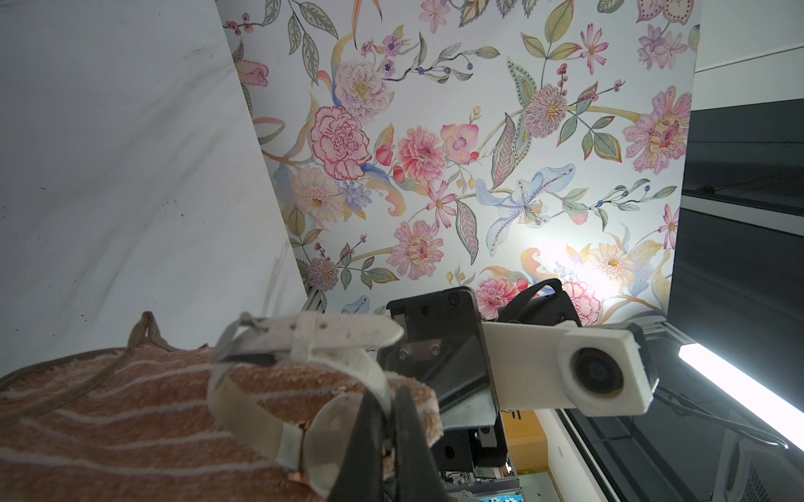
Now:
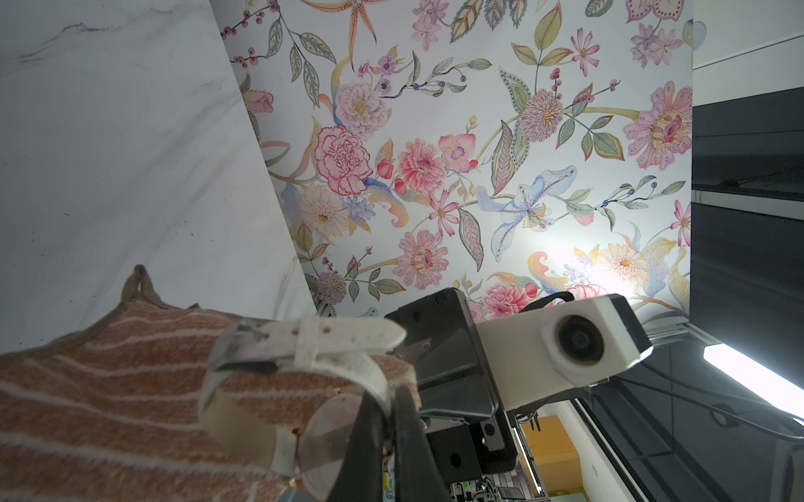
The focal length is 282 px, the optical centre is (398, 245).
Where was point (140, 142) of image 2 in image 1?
[126, 110]
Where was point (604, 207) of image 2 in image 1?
[598, 207]
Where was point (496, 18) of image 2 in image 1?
[507, 5]
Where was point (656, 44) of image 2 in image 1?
[662, 47]
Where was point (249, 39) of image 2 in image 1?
[244, 3]
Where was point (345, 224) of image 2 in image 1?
[340, 210]
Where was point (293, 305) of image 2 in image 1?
[284, 292]
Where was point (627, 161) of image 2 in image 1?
[624, 163]
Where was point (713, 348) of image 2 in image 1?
[688, 347]
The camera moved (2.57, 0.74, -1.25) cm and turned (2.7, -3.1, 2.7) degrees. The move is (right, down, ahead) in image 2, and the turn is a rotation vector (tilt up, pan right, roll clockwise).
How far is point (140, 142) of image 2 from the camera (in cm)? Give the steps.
Same point in image 1: (126, 110)
Lens distortion: small, but non-square pixels can throw off triangulation
Depth: about 33.1 cm
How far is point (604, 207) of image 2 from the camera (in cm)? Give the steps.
Same point in image 1: (598, 207)
Lens distortion: small
Corrected for the turn = (598, 207) rotated by (-2.7, 3.1, -2.7) degrees = (619, 209)
Disparity in x = 619 - 604 = 15 px
Pixels from centre = 619 - 398 = 221 px
Depth = (focal length * move right - pixels from centre * move ahead) / disparity = (282 * 2.57 - 221 * (-1.25)) / 15 = (724.74 - (-276.25)) / 15 = 1000.99 / 15 = 66.7 cm
